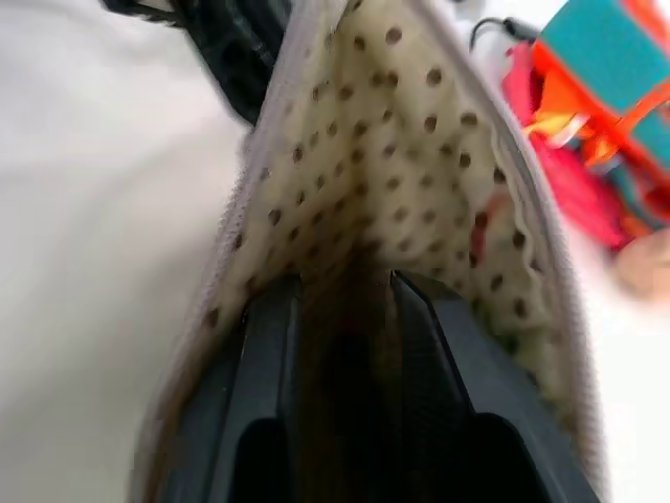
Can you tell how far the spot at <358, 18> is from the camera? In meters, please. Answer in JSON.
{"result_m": 0.080}
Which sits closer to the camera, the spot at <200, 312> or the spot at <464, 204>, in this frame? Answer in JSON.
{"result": "spot at <200, 312>"}
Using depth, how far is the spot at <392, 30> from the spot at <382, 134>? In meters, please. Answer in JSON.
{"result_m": 0.023}
